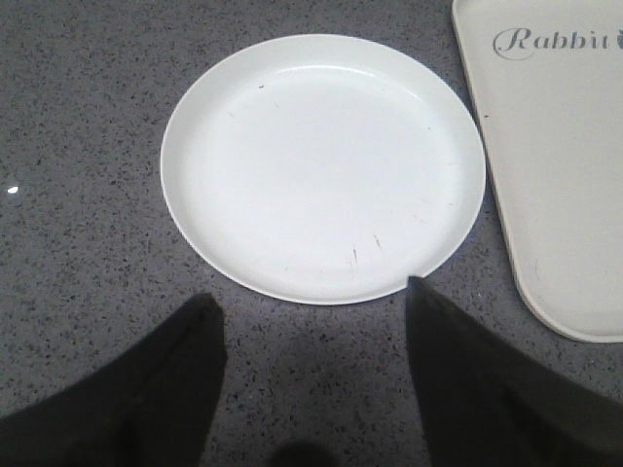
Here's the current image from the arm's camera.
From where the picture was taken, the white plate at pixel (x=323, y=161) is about 29.3 cm away.
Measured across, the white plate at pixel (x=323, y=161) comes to 18.2 cm.
